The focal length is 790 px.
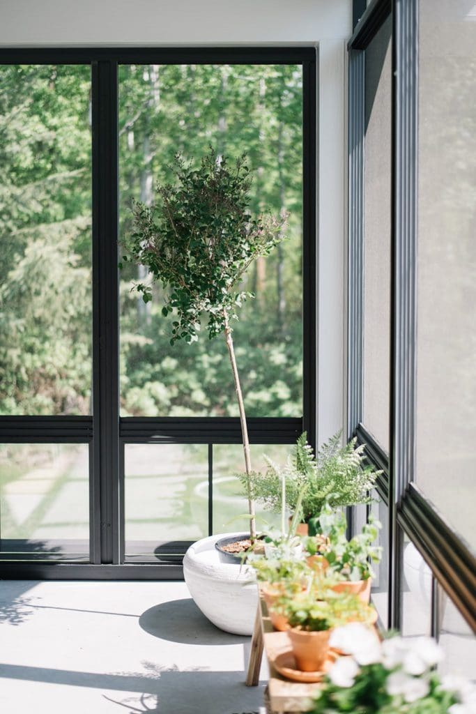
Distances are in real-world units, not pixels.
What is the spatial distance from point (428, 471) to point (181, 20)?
2.65m

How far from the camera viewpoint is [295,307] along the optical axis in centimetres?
416

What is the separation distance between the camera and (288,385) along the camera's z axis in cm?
419

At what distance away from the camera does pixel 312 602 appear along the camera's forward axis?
2111 mm

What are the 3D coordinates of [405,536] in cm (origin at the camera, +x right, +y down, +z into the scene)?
(55, 59, 261)

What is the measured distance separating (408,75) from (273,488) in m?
1.60

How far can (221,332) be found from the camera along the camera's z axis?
418cm

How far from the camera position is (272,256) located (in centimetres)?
410

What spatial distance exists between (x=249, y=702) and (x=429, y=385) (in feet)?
4.41

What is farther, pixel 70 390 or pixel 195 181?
pixel 70 390

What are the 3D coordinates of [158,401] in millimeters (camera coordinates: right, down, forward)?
(-425, 237, 4215)

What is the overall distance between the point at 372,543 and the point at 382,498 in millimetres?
325

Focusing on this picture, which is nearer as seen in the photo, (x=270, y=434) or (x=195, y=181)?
(x=195, y=181)

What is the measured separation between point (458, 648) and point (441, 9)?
77.4 inches

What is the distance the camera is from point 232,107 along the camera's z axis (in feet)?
13.5

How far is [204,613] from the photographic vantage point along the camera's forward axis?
3.53 m

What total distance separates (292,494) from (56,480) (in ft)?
5.41

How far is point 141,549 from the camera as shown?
424 centimetres

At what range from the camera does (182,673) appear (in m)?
3.13

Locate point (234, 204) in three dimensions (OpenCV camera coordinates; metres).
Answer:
(-0.02, -0.68, 3.51)
